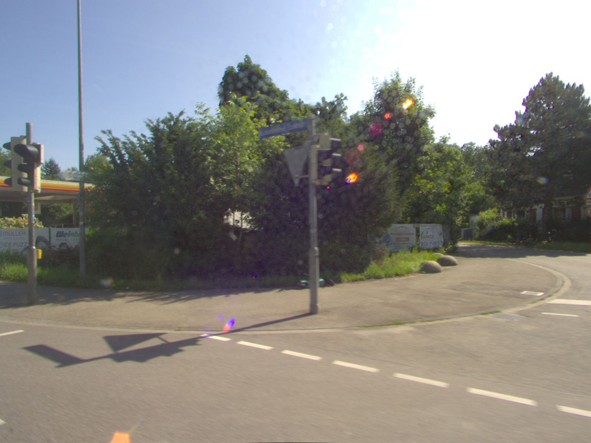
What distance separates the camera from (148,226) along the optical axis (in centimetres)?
1059

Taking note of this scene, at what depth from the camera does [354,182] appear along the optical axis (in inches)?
454

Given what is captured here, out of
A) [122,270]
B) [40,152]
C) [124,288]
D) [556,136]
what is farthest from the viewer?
[556,136]

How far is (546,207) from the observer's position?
26630 mm

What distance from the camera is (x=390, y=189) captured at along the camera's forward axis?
1202 cm

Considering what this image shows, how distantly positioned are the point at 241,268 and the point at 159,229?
2.82m

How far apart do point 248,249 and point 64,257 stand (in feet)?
23.7

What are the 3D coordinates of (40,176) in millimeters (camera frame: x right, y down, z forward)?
(-5306, -904, 7464)

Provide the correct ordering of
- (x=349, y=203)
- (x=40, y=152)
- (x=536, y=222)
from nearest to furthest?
(x=40, y=152) → (x=349, y=203) → (x=536, y=222)

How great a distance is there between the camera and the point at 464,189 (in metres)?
19.6

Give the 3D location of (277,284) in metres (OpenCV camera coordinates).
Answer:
(-0.49, 1.62, 9.63)

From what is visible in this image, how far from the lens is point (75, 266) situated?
12799mm

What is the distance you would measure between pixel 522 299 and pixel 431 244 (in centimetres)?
1085

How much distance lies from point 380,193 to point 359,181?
2.57 feet

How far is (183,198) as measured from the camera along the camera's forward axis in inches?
391

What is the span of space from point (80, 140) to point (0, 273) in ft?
18.0

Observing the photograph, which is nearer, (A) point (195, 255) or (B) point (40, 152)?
(B) point (40, 152)

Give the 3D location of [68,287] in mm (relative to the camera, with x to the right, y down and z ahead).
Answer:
(-6127, 1709, 9624)

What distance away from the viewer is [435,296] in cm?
818

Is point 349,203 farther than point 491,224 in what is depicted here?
No

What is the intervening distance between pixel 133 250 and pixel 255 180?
14.1 ft

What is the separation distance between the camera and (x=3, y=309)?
6.85 meters

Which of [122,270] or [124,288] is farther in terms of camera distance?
[122,270]
